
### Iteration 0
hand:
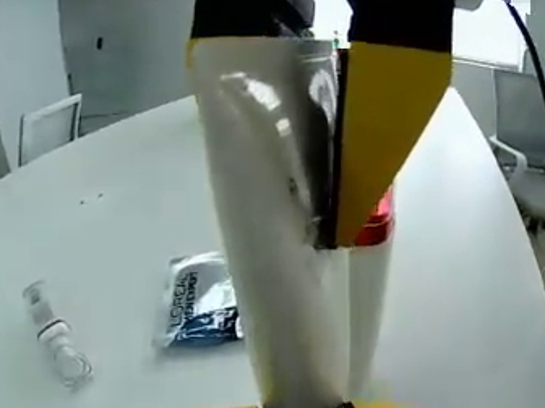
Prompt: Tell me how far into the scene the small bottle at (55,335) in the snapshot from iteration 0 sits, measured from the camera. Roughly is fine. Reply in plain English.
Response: Somewhere near 21cm.


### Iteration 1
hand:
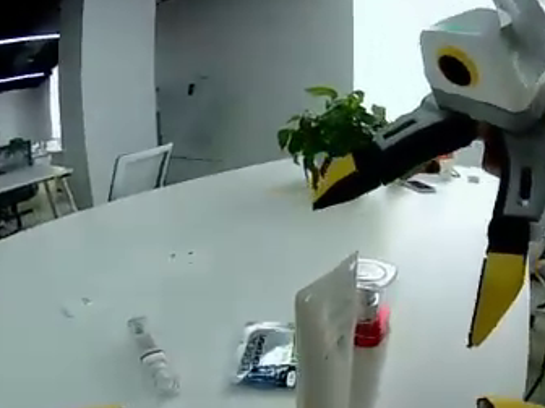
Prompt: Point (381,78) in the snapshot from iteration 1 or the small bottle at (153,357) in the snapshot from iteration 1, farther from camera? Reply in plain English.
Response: Point (381,78) in the snapshot from iteration 1 is the more distant one.

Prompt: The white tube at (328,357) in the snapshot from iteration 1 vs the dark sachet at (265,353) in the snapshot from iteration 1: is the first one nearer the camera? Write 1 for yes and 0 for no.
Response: 1


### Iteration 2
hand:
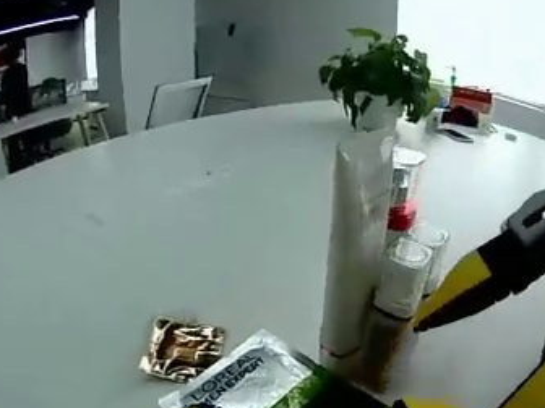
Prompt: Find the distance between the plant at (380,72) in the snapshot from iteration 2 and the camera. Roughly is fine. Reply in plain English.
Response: Somewhere near 94cm.

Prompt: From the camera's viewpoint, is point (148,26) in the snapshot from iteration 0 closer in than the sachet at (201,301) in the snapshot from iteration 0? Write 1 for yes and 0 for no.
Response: 0

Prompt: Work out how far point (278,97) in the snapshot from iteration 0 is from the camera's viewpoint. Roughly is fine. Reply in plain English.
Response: Maybe 6cm.

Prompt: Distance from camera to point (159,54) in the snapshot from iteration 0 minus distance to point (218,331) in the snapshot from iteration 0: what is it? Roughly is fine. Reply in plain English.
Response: Close to 245cm.

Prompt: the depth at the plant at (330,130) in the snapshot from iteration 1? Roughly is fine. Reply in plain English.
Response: The camera is 100cm from the plant at (330,130) in the snapshot from iteration 1.

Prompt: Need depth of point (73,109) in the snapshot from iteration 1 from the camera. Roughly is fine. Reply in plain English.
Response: I'd estimate 247cm.

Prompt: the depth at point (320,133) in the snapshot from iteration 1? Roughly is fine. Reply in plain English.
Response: Its depth is about 102cm.

